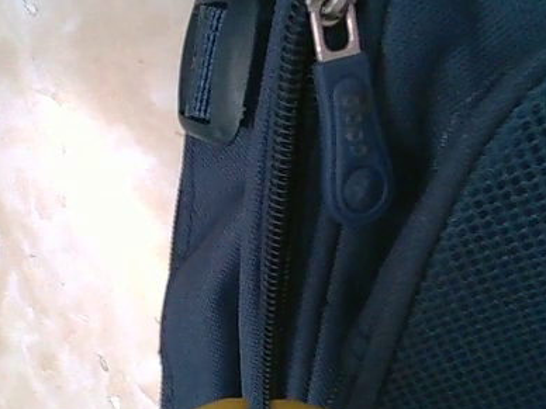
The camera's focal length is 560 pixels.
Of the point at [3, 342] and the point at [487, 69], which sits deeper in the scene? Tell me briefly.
My answer is the point at [3, 342].

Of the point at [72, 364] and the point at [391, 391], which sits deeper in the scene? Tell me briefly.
My answer is the point at [72, 364].

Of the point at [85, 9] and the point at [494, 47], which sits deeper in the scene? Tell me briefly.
My answer is the point at [85, 9].

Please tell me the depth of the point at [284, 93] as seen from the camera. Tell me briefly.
It's about 9.9 cm away.

